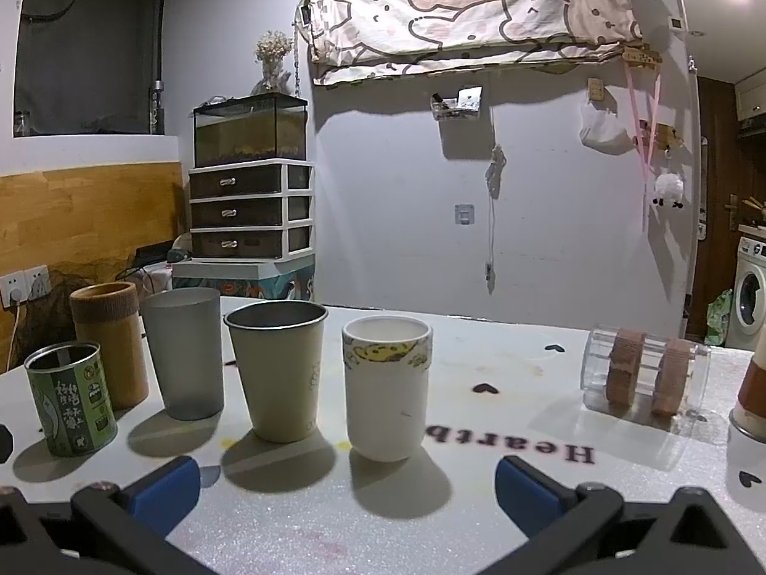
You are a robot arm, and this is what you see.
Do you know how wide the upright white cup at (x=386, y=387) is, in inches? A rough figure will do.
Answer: Somewhere near 2 inches.
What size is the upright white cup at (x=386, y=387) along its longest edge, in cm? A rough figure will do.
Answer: Roughly 11 centimetres.
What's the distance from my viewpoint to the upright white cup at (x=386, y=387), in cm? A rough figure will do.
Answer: It's roughly 31 centimetres from the lens.
